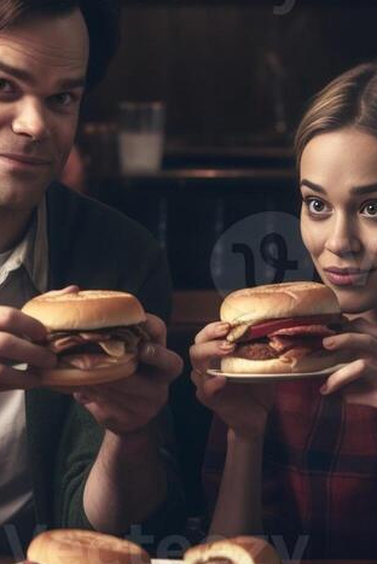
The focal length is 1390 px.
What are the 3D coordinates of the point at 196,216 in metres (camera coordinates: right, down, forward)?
(0.03, -0.24, 5.13)

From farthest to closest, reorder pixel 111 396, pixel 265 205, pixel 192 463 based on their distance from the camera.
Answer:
pixel 265 205, pixel 192 463, pixel 111 396

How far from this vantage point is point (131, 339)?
5.34 feet

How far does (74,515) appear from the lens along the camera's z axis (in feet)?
6.09

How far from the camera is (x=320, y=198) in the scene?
6.41 feet

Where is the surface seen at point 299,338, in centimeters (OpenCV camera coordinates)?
(14, 7, 178)

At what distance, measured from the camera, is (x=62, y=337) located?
1584 millimetres

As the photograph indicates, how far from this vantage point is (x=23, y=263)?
2067mm

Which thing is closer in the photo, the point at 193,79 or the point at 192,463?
the point at 192,463

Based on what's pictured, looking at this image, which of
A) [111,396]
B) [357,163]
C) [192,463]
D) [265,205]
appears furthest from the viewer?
[265,205]

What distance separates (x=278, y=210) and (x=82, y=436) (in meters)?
3.28

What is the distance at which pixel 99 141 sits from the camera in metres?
4.94

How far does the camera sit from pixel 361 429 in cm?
195

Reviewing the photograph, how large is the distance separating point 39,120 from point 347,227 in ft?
1.48

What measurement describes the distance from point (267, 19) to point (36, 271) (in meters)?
3.54

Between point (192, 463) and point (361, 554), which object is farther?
point (192, 463)

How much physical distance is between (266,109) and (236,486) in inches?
147

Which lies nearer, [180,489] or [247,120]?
[180,489]

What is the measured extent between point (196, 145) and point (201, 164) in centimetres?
17

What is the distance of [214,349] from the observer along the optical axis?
177 centimetres

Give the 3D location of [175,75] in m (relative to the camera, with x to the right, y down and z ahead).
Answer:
(-0.05, -0.81, 5.48)

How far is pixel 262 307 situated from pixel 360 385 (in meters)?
0.21

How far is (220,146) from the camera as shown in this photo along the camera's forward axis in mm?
5446
